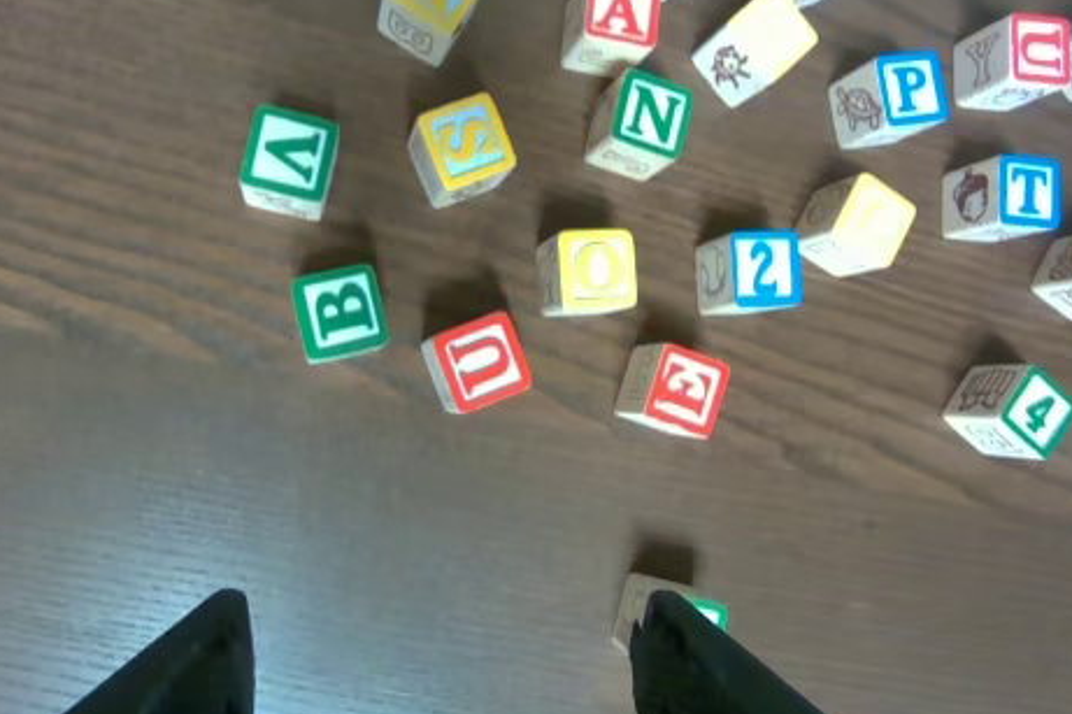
(1) What's the grasp width for the yellow block seen at <466, 138> (cm)? Just the number.
Solution: 2.9
